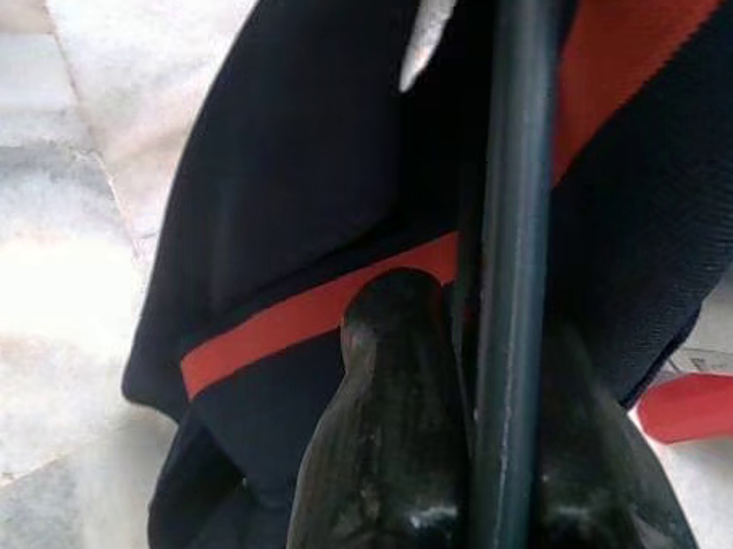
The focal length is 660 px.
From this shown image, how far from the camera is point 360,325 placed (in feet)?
0.267

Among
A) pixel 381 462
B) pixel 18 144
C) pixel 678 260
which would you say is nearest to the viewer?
pixel 381 462

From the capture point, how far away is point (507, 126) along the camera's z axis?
0.062 metres

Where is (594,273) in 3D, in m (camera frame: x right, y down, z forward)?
(0.030, 0.000, 0.084)

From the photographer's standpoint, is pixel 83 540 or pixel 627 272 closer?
pixel 627 272

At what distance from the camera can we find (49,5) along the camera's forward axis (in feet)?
2.780

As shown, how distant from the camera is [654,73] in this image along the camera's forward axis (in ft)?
0.214

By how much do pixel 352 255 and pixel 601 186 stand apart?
0.060 meters

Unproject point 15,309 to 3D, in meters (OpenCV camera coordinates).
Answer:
(-0.371, 0.036, 0.711)

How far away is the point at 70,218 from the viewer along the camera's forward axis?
29.96 inches

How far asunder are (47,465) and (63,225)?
10.26 inches

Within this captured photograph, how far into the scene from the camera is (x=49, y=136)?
2.581ft

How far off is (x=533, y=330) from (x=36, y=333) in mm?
745

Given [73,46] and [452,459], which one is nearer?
[452,459]

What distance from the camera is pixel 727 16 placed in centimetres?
5.9

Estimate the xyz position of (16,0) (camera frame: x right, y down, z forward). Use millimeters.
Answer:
(-447, -350, 836)

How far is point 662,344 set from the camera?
0.316ft

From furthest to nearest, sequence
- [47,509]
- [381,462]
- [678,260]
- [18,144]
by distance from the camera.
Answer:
[18,144]
[47,509]
[678,260]
[381,462]

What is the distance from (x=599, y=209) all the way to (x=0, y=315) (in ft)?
2.461

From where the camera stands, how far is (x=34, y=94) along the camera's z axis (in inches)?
31.49

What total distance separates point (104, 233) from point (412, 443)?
77.1cm

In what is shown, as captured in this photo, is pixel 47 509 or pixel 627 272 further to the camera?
pixel 47 509
